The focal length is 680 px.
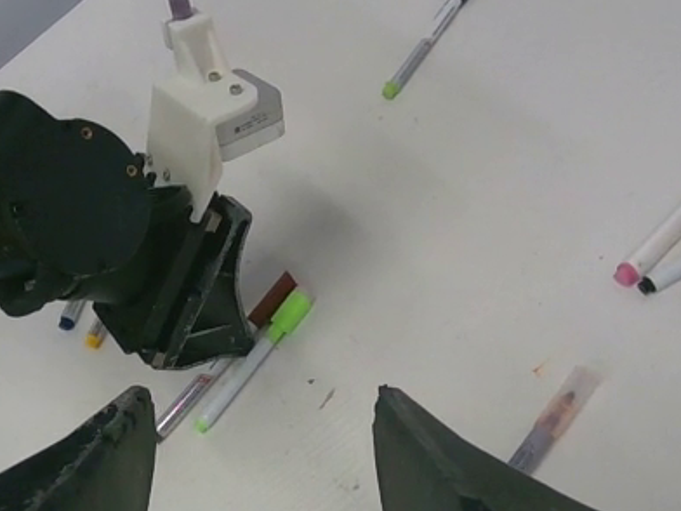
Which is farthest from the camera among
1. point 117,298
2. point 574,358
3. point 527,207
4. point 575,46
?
point 575,46

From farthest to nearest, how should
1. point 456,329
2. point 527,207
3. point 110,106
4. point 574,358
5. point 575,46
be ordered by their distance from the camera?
1. point 110,106
2. point 575,46
3. point 527,207
4. point 456,329
5. point 574,358

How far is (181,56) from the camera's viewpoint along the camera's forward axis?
333mm

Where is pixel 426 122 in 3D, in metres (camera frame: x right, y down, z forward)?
(0.059, -0.092, 0.495)

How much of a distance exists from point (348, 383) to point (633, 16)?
0.313 metres

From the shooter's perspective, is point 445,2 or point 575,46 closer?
point 575,46

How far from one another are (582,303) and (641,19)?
217mm

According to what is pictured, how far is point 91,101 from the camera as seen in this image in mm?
659

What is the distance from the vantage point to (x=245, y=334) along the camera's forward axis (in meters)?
0.416

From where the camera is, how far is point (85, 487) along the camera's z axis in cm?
8.6

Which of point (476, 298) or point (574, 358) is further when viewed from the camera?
point (476, 298)

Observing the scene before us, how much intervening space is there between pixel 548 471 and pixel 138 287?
224mm

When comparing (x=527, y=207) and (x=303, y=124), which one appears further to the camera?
(x=303, y=124)

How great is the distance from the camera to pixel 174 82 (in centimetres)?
33.2

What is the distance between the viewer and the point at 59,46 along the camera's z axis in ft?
2.428

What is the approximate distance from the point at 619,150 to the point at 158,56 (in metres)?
0.432

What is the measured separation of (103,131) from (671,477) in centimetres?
29.1

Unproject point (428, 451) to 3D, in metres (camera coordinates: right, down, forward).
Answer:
(0.013, 0.030, 0.104)

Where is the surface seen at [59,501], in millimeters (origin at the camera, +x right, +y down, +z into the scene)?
(-35, 31, 79)

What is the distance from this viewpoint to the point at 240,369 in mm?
421

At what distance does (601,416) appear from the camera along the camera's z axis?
1.131 feet

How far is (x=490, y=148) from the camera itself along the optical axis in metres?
0.463

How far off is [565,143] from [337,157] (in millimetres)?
154
